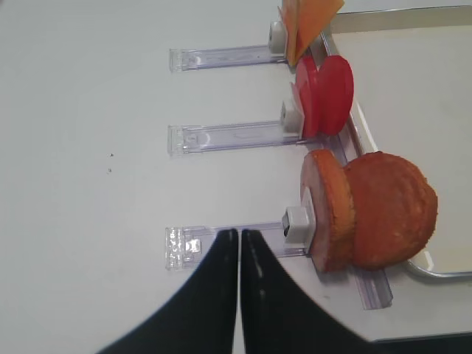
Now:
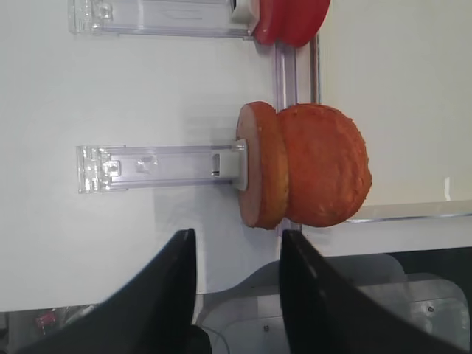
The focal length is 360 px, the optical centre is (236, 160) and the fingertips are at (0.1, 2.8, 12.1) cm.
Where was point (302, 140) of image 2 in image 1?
[360, 184]
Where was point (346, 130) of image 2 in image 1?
[394, 158]
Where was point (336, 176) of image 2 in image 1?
[399, 198]
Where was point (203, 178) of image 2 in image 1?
[276, 250]
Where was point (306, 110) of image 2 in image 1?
[357, 161]
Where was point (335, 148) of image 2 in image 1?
[390, 175]
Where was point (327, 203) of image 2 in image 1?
[399, 226]
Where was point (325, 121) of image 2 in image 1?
[376, 160]
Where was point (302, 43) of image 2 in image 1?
[341, 122]
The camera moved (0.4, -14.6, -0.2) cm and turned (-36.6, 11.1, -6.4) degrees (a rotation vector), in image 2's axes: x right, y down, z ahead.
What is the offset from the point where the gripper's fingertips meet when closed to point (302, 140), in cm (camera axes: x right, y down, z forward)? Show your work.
In image 1: (360, 184)
Lens distortion: small
Without the rotation = (360, 184) rotated by (36.6, -11.1, 6.4) degrees = (308, -54)
Shift in y = -54 - 140 = -194 px
Pixels from centre = -54 - 160 = -214 px
Depth = (focal length * move down - pixels from centre * move ahead) / shift = (360 * (-14.6) - (-214) * (-0.2)) / (-194) = (-5256 - 42.8) / (-194) = -5298.8 / (-194) = 27.3 cm
Right of the camera = (x - centre x) * depth / focal length = (302 - 236) * 27.3 / 360 = 5.0 cm
Down from the camera = (y - centre y) * depth / focal length = (140 - 160) * 27.3 / 360 = -1.5 cm
Offset = (right, down, depth) - fingertips = (5.0, -1.5, 27.3) - (0.1, 2.8, 12.1) = (4.9, -4.3, 15.2) cm
Between the fingers? no
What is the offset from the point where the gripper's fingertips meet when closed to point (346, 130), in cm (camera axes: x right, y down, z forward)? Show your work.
In image 1: (394, 158)
Lens distortion: small
Without the rotation = (394, 158) rotated by (36.6, -11.1, 6.4) degrees = (353, -81)
Shift in y = -81 - 130 = -211 px
Pixels from centre = -81 - 160 = -241 px
Depth = (focal length * move down - pixels from centre * move ahead) / shift = (360 * (-14.6) - (-241) * (-0.2)) / (-211) = (-5256 - 48.2) / (-211) = -5304.2 / (-211) = 25.1 cm
Right of the camera = (x - centre x) * depth / focal length = (346 - 236) * 25.1 / 360 = 7.7 cm
Down from the camera = (y - centre y) * depth / focal length = (130 - 160) * 25.1 / 360 = -2.1 cm
Offset = (right, down, depth) - fingertips = (7.7, -2.1, 25.1) - (0.1, 2.8, 12.1) = (7.6, -4.9, 13.0) cm
Between the fingers? no
